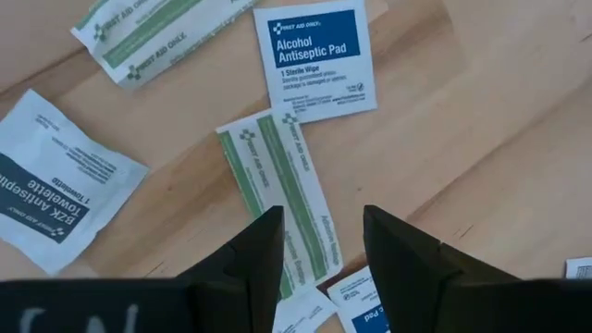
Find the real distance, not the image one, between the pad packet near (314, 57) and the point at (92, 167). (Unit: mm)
103 mm
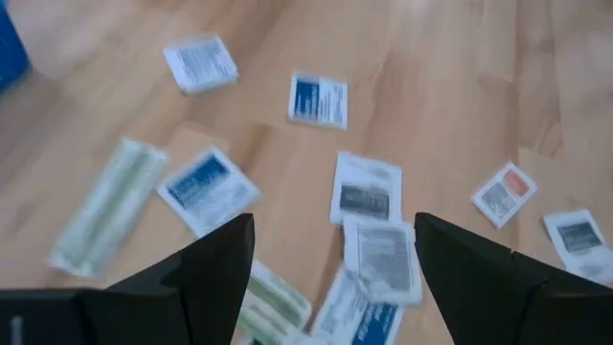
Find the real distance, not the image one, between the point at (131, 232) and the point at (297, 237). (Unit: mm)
103 mm
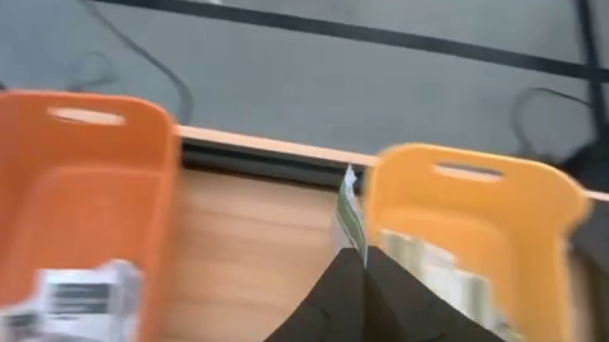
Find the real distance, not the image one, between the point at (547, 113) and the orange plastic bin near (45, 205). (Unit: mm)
1527 mm
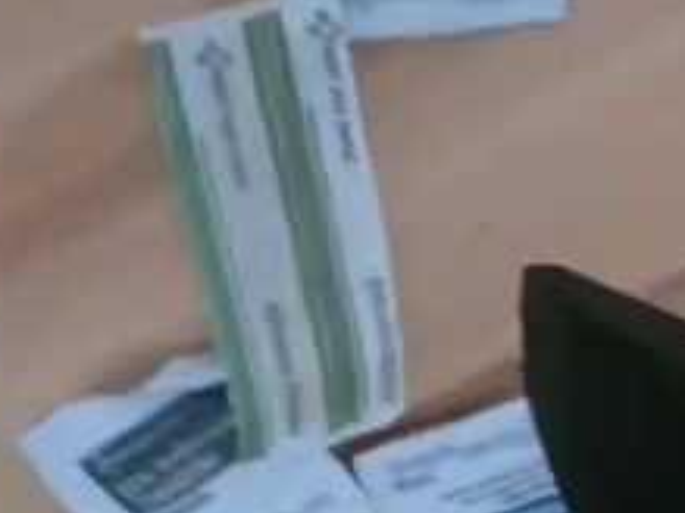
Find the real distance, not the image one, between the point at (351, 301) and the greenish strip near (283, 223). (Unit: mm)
21 mm
